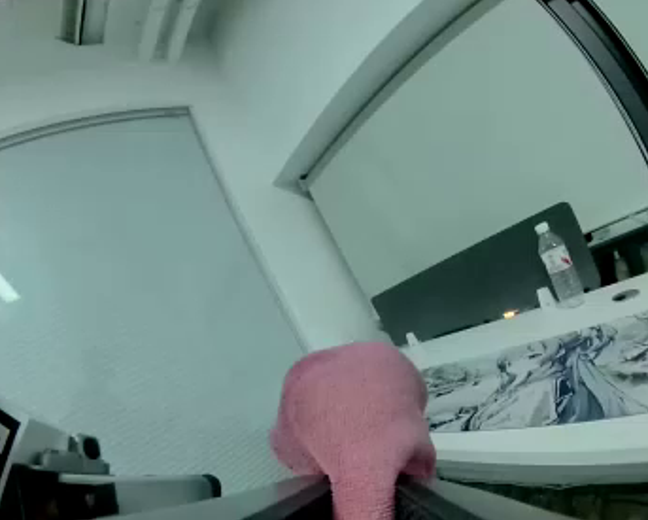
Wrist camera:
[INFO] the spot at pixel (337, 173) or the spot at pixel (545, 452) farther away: the spot at pixel (337, 173)
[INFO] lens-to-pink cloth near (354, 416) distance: 0.1 meters
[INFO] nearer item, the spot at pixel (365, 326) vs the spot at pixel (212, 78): the spot at pixel (365, 326)
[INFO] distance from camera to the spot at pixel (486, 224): 0.9 meters
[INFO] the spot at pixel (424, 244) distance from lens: 1.2 meters
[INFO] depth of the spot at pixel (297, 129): 1.3 meters
